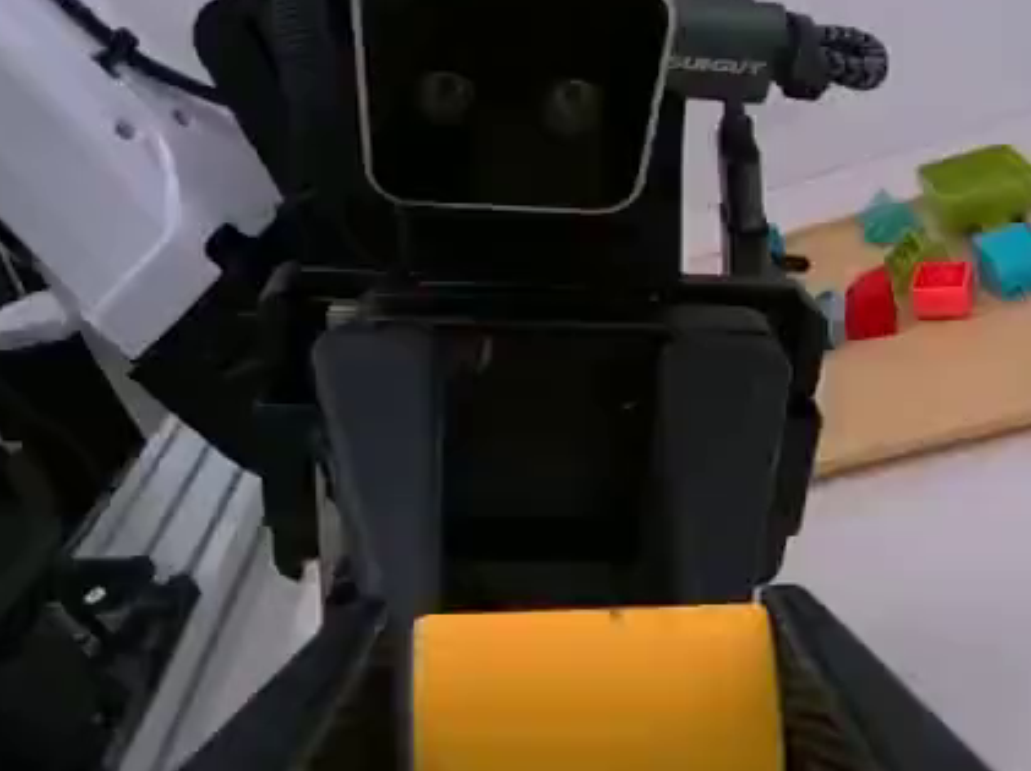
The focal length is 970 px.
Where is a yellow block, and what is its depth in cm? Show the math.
Location: (584, 740)
Edges: (415, 736), (779, 736)
Apparent size = 779 - 415 = 364 px
Physical size ≈ 3.1 cm
Distance from the camera = focal length × physical size / apparent size = 970 × 3.1 / 364 = 8.3 cm
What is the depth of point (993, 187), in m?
0.61
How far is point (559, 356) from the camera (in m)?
0.16
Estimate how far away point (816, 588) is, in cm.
43.5
